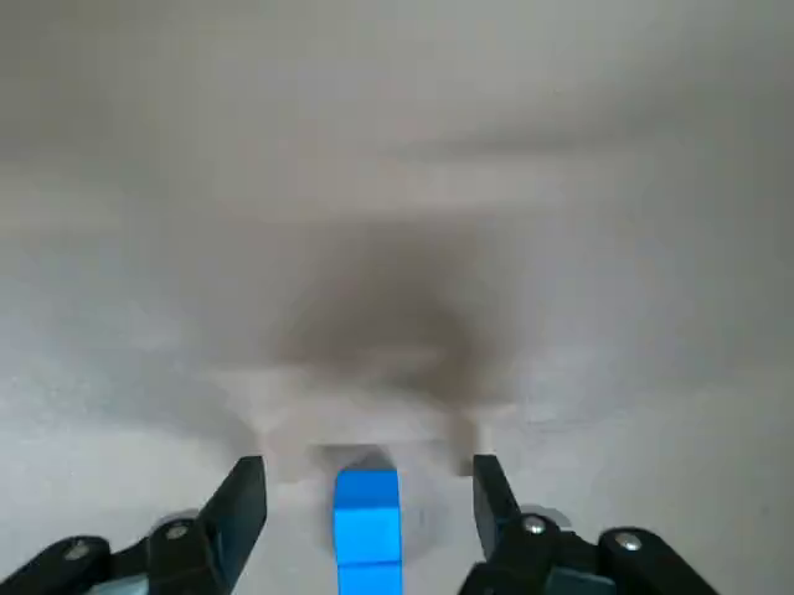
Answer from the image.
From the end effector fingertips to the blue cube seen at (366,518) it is 0.019 meters.
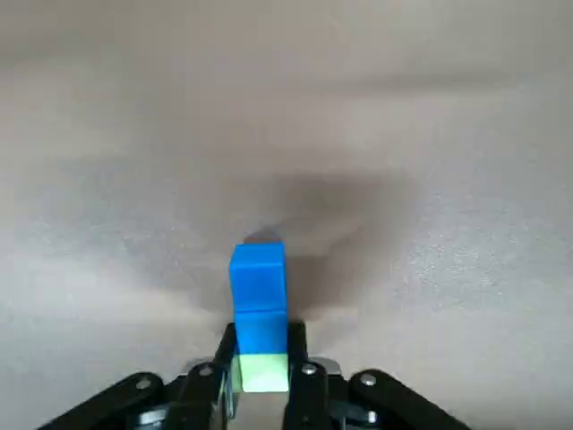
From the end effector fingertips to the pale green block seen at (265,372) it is 0.024 meters.
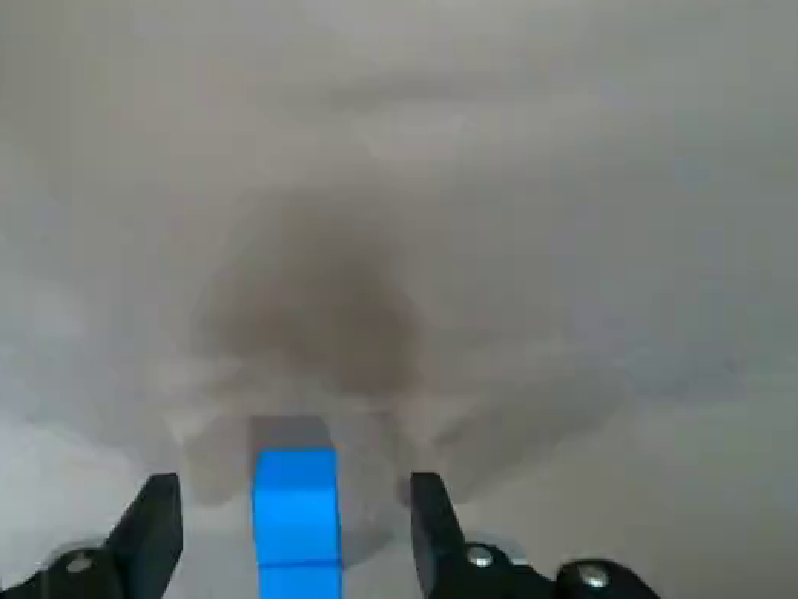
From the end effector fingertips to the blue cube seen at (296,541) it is 0.019 meters.
